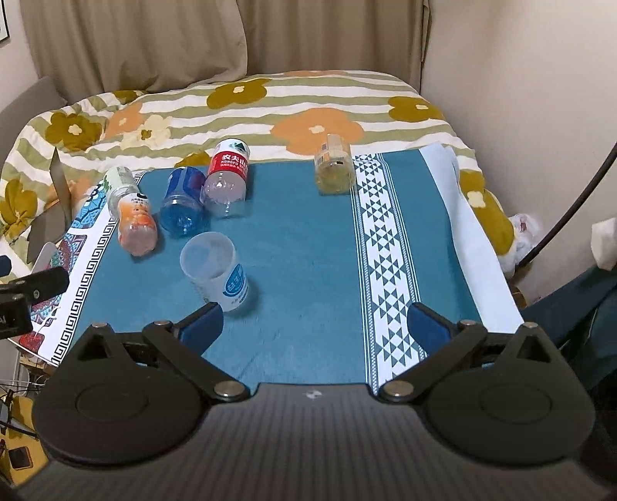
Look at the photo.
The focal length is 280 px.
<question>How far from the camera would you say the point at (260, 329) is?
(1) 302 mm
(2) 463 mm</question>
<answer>1</answer>
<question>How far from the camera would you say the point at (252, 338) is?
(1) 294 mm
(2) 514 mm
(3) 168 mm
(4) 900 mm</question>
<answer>1</answer>
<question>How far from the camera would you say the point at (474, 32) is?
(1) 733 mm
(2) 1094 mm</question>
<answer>1</answer>
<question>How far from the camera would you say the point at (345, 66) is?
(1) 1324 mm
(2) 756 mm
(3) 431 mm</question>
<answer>1</answer>
